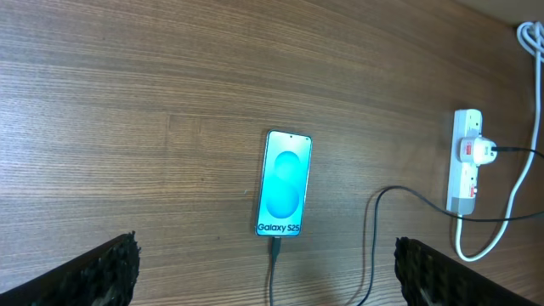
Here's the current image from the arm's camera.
How far apart are the fingertips and the phone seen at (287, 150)? Give it in centimeters.
Estimated at 29.6 cm.

